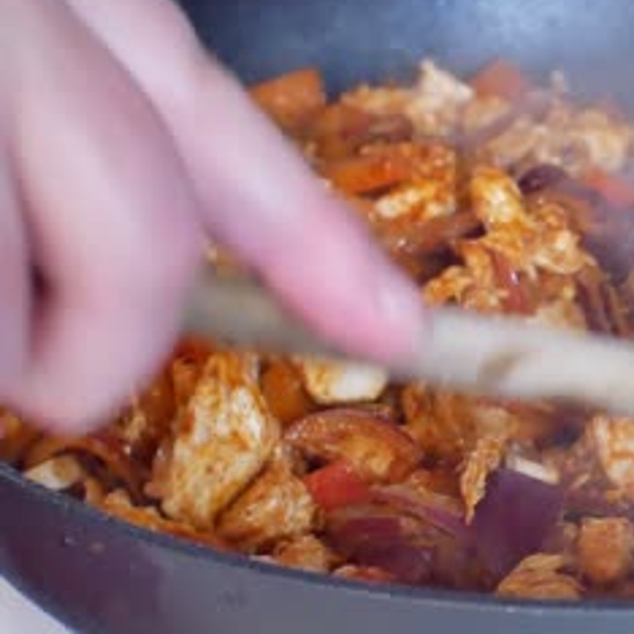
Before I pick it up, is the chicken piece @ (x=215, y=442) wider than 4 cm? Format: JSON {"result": false}
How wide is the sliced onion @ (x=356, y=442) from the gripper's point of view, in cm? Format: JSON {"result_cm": 1.3}
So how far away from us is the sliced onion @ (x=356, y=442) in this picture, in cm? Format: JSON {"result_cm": 63.2}
